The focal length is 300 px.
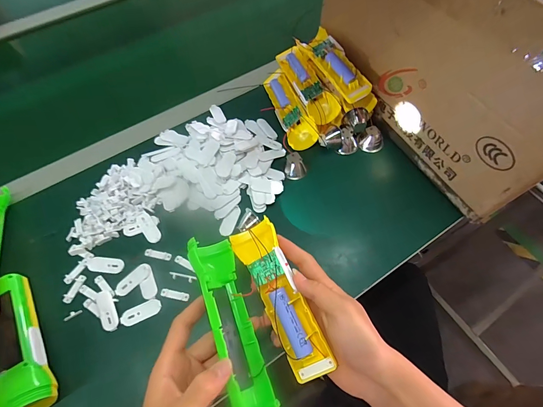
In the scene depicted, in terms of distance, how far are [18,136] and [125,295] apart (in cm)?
73.2

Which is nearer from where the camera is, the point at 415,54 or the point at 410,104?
the point at 415,54

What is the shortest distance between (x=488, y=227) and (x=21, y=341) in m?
1.49

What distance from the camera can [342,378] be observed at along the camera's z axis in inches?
11.22

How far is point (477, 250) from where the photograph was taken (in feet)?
4.18

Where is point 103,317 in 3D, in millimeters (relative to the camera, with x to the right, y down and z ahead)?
(-211, 143, 376)

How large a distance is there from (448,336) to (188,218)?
1046 mm

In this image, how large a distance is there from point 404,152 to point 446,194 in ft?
0.30

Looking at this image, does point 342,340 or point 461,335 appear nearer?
point 342,340

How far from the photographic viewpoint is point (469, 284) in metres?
1.29

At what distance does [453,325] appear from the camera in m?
1.03

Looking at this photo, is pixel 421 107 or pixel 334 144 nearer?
pixel 421 107

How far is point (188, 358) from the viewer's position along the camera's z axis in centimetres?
27.0

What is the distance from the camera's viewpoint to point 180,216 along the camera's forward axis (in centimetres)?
44.7

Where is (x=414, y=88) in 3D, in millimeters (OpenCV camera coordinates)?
(195, -157, 409)

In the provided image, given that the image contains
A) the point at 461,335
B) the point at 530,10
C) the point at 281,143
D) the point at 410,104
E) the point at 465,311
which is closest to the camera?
the point at 530,10

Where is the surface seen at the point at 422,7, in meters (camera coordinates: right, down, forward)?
(0.174, -0.226, 0.346)

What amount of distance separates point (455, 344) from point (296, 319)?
40.57 inches

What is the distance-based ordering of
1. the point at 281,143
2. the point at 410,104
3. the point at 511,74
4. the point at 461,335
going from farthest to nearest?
the point at 461,335 > the point at 281,143 > the point at 410,104 > the point at 511,74

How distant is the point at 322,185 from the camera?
1.659 feet

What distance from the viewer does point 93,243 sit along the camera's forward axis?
42.5cm

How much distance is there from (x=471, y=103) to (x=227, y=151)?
0.33m

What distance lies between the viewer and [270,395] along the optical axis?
0.26m
